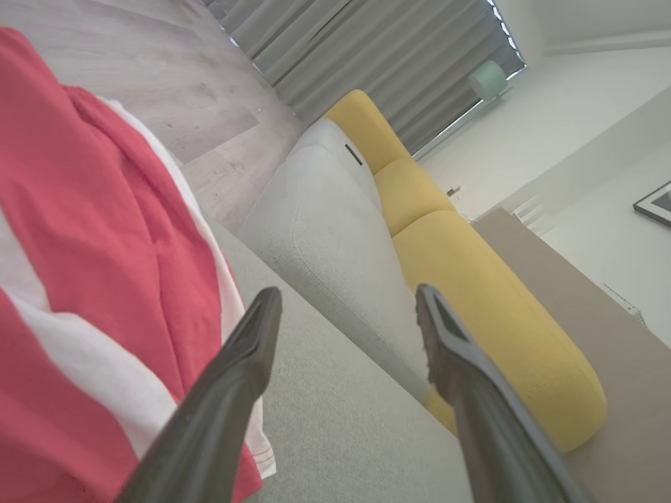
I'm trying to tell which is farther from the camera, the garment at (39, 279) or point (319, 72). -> Comparing point (319, 72) and the garment at (39, 279), the more distant object is point (319, 72).
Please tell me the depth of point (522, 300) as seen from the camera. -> The camera depth at point (522, 300) is 3.2 ft.
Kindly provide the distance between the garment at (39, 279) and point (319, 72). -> The real-world distance between the garment at (39, 279) and point (319, 72) is approximately 12.2 ft.
